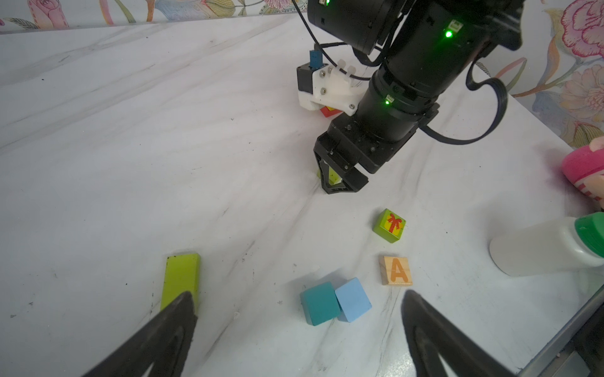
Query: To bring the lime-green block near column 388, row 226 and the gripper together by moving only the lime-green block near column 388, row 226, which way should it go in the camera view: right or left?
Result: Left.
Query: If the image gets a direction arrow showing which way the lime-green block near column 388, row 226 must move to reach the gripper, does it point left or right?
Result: Left.
